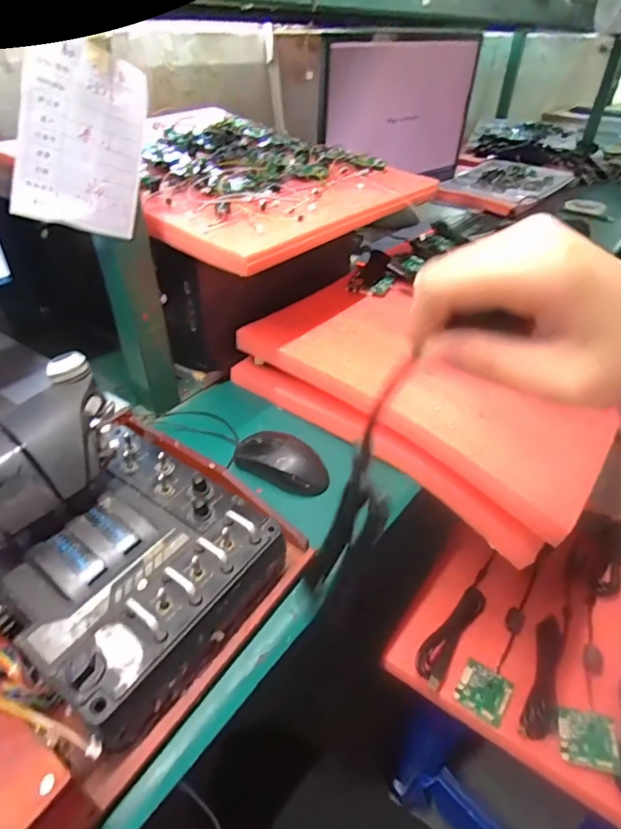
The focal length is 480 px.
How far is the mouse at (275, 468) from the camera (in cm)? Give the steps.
Opposite edges: (239, 442), (328, 486)
Physical size ≈ 11.2 cm
Apparent size = sqrt((328 - 239)^2 + (486 - 442)^2) = 99 px
Depth = focal length * physical size / apparent size = 480 * 11.2 / 99 = 54.3 cm
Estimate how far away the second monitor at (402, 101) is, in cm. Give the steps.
Opposite edges: (326, 109), (467, 109)
Physical size ≈ 34.4 cm
Apparent size = 467 - 326 = 141 px
Depth = focal length * physical size / apparent size = 480 * 34.4 / 141 = 117.1 cm
